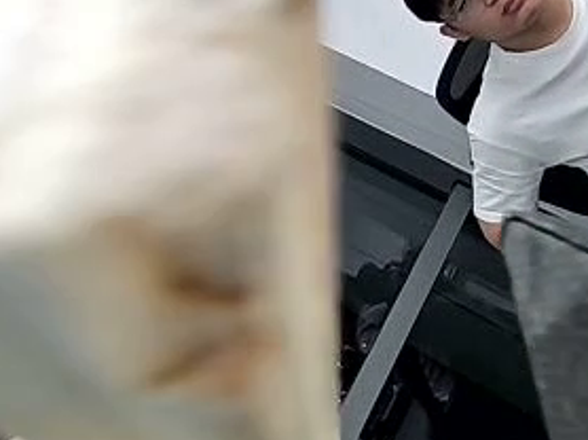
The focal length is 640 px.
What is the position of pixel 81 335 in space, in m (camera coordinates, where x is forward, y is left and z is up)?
(0.053, 0.017, -0.009)

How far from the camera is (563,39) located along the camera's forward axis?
1145mm

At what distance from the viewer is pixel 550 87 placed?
1.186 meters

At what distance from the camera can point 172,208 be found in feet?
0.156

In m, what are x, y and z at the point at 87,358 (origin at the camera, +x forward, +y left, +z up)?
(0.055, 0.018, -0.012)

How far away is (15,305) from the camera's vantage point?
0.172 feet

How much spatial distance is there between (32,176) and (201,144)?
0.51 inches

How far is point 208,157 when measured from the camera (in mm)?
48

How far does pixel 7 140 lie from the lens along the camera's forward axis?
0.173 ft

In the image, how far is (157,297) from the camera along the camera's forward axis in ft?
0.169

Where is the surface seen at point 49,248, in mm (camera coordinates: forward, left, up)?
(46, 18, -2)

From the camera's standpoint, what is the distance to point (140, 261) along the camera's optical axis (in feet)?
0.161

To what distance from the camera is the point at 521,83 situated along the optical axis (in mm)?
1210
